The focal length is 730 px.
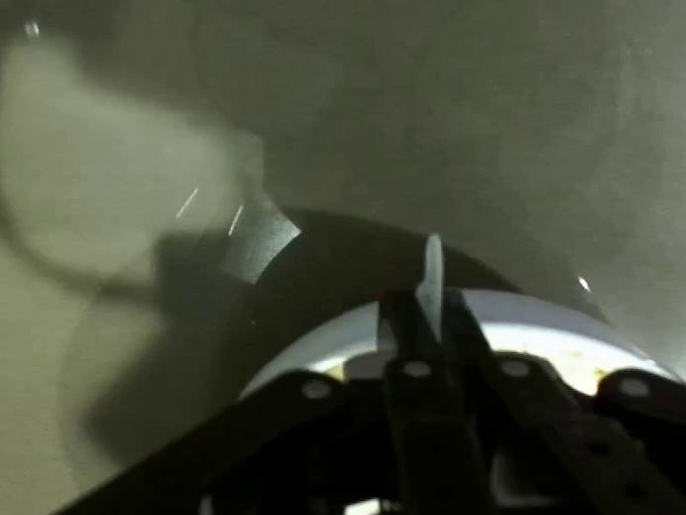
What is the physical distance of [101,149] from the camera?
229mm

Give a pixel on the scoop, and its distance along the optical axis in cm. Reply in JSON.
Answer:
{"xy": [432, 282], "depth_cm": 18.1}

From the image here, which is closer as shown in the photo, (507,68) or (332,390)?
(332,390)

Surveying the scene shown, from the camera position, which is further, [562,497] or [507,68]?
[507,68]

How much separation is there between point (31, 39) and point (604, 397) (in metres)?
0.19

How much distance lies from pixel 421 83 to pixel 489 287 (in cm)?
7.1

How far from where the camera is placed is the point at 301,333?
250 millimetres

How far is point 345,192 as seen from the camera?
0.23 meters

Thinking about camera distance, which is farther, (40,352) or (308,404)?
(40,352)

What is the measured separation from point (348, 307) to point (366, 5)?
0.317ft

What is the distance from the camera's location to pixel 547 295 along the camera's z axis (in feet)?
0.81

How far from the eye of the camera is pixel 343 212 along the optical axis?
237 mm

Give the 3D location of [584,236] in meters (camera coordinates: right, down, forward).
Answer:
(0.078, -0.007, 0.241)

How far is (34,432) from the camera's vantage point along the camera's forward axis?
0.856 feet

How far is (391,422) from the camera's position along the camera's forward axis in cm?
10.5

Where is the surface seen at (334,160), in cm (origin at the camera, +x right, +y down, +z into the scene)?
(-0.3, -3.1, 23.2)

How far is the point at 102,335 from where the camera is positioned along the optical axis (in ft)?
0.82

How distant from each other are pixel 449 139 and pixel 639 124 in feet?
0.19
